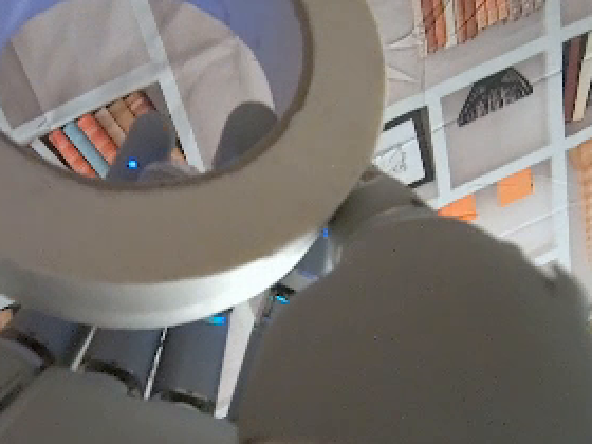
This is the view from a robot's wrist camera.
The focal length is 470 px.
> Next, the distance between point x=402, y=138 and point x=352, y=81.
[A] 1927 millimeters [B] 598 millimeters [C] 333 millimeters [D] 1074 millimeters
B
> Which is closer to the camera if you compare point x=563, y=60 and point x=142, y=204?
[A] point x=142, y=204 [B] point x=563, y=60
A
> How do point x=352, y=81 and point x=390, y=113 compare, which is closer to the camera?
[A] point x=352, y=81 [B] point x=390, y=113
A
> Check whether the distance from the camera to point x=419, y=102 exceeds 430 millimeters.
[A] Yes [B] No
A
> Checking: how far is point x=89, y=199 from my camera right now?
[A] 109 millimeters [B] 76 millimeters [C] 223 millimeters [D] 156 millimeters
B
